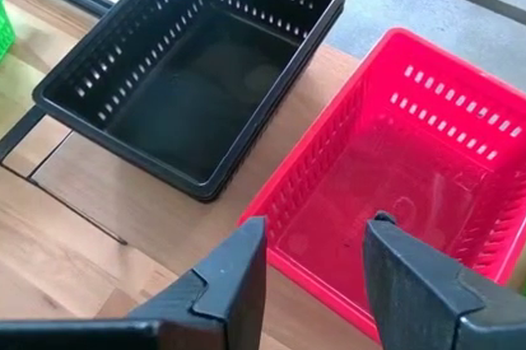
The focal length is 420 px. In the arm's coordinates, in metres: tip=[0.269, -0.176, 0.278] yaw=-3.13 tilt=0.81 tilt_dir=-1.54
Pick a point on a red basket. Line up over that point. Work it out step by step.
Red basket: pixel (422, 192)
Spot straight below the gripper: (304, 285)
Gap right in the image: about 0.083 m
Gap up in the image: about 0.071 m
Image right, in the arm's axes = (cos(yaw), sin(yaw)) = (cos(-3.13), sin(-3.13)) = (-1.000, -0.012)
Image up, in the arm's axes = (-sin(yaw), cos(yaw)) = (0.012, -1.000)
Move = gap right * image right + gap up * image up = 0.083 * (-1.000, -0.012) + 0.071 * (0.012, -1.000) = (-0.082, -0.072) m
Goal = tip + move = (0.269, -0.176) + (-0.082, -0.072) = (0.187, -0.248) m
Distance to move = sqrt((-0.082)^2 + (-0.072)^2) = 0.109 m
Lined up before moving (within 0.02 m)? 0.109 >= 0.02, so no
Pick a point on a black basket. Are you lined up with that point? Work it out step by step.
Black basket: pixel (192, 66)
Spot straight below the gripper: (304, 285)
Gap right in the image: about -0.074 m
Gap up in the image: about 0.160 m
Image right, in the arm's axes = (cos(yaw), sin(yaw)) = (cos(-3.13), sin(-3.13)) = (-1.000, -0.012)
Image up, in the arm's axes = (-sin(yaw), cos(yaw)) = (0.012, -1.000)
Move = gap right * image right + gap up * image up = -0.074 * (-1.000, -0.012) + 0.160 * (0.012, -1.000) = (0.076, -0.159) m
Goal = tip + move = (0.269, -0.176) + (0.076, -0.159) = (0.345, -0.335) m
Distance to move = sqrt(0.076^2 + (-0.159)^2) = 0.176 m
Lined up (within 0.02 m)? 0.176 >= 0.02, so no
